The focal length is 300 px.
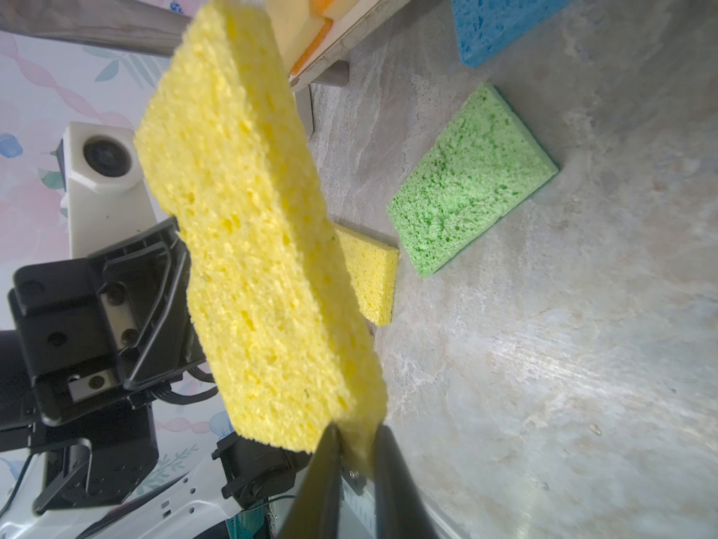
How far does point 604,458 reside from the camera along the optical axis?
179 mm

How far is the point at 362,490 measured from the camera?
401 millimetres

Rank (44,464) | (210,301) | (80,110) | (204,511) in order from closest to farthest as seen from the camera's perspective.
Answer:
(210,301) < (44,464) < (204,511) < (80,110)

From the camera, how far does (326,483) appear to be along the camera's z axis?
69 mm

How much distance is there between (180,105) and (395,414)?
32.6cm

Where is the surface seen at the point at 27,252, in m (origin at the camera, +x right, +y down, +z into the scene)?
(-0.501, -0.024, 0.453)

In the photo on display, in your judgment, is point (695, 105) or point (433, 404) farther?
point (433, 404)

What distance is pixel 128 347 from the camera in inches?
5.51

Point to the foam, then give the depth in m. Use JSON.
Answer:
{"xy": [248, 234], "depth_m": 0.087}

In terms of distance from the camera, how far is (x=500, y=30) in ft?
0.57

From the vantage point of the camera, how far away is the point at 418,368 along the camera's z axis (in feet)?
0.96

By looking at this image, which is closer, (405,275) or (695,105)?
(695,105)

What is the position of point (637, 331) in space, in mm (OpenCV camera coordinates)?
(146, 30, 158)

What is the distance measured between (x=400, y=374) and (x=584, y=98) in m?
0.26

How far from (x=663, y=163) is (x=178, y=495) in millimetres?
502

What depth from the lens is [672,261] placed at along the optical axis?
144mm

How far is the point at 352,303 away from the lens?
0.09 metres

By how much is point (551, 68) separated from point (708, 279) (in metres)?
0.12
